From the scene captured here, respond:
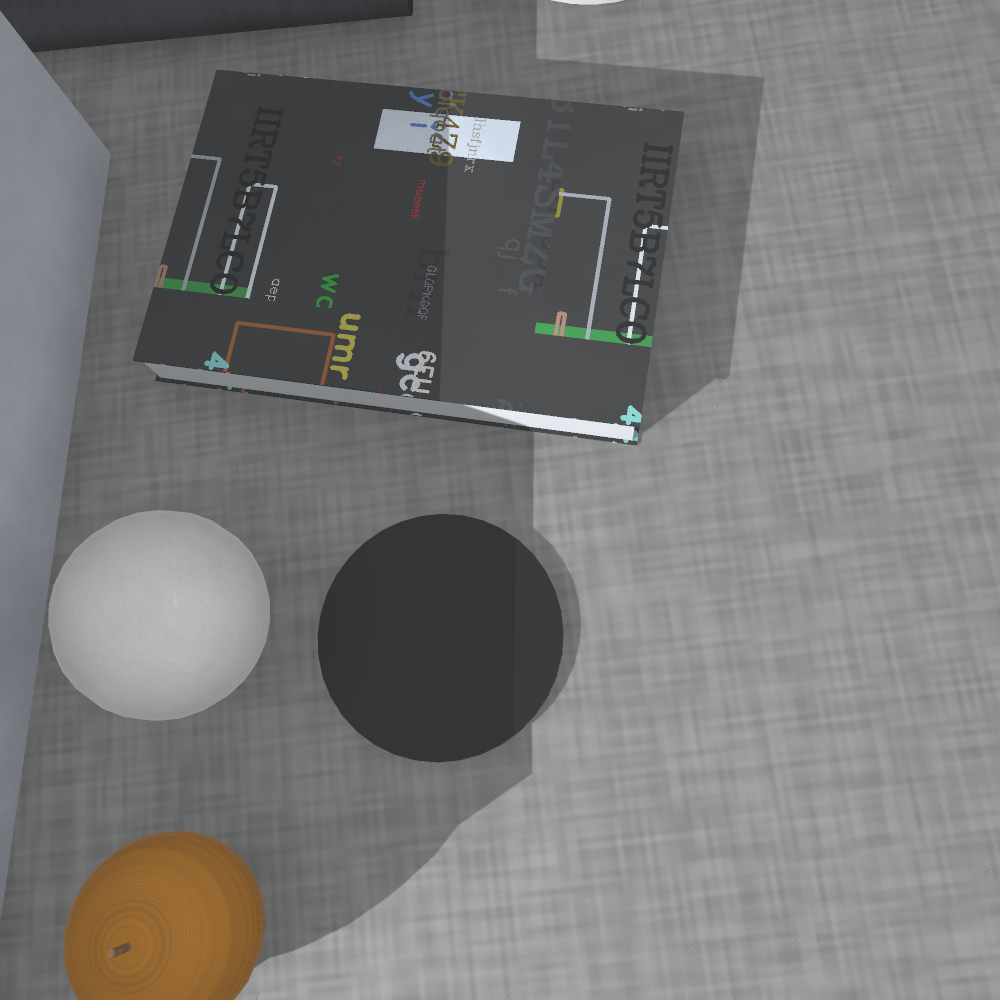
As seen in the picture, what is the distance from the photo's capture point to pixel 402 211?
0.385 meters

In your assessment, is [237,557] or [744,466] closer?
[237,557]

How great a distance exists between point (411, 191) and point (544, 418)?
0.362 ft

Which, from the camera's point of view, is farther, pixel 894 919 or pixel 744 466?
pixel 744 466

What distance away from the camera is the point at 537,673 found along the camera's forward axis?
1.145ft

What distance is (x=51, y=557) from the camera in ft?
1.247

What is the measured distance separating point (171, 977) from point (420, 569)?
156 mm

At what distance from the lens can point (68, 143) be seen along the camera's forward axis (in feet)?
1.295

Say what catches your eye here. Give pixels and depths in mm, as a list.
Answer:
- coaster (440, 638): 355 mm
- book (419, 253): 379 mm

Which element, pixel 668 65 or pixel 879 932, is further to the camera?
pixel 668 65

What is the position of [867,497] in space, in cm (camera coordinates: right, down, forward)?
(13.9, -0.1, 36.0)

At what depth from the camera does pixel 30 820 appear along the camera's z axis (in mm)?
354

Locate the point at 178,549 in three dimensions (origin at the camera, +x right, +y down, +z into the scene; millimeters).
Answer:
(-105, 16, 309)

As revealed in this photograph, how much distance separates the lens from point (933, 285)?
1.249 ft

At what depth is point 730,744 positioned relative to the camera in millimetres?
341

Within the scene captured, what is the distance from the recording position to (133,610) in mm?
297

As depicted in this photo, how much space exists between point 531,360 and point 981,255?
0.188 meters

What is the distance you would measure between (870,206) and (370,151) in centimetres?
20.8
